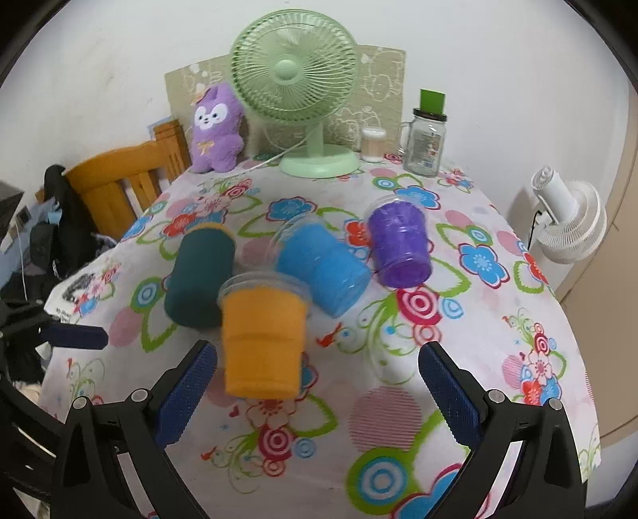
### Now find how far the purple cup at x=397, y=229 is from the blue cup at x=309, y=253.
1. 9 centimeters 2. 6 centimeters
1. 9 centimeters

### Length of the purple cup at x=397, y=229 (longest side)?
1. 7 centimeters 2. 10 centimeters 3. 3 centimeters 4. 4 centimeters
2. 10 centimeters

